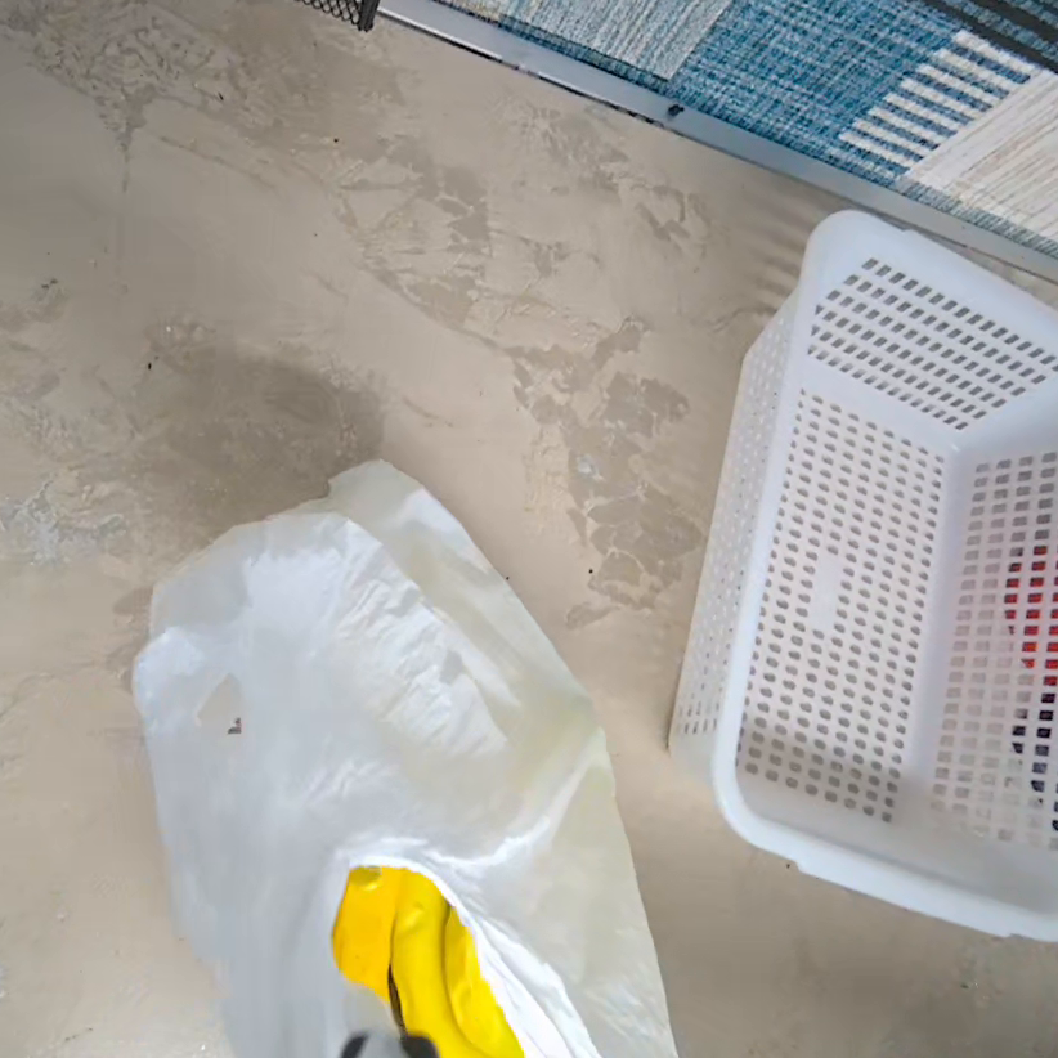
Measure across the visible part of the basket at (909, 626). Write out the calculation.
Real span ≈ 35.7 cm
Edge pixels: (868, 894), (989, 274)
Apparent span = √((989 − 868)² + (894 − 274)²) = 632 px
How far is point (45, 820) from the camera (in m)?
0.440
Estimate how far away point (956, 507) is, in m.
0.630
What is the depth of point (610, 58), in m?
0.605
